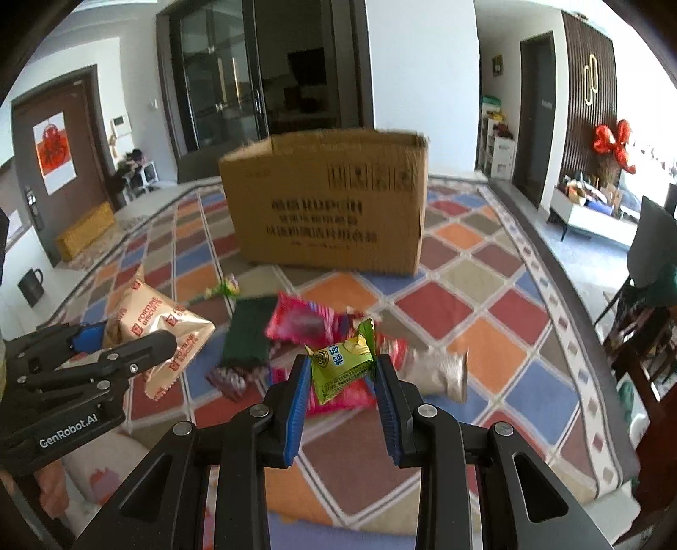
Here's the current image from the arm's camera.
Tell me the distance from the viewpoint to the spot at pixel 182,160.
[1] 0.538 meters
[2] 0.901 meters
[2] 0.901 meters
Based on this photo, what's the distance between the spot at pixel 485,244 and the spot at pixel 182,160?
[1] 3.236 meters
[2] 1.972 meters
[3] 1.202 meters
[3] 1.202 meters
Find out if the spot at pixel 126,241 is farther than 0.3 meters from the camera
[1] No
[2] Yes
[2] Yes
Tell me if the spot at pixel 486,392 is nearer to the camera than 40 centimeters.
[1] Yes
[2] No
[1] Yes
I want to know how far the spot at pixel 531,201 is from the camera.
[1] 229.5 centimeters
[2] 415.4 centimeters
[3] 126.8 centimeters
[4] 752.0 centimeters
[1] 229.5 centimeters
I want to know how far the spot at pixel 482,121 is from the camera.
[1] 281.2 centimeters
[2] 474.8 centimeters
[1] 281.2 centimeters
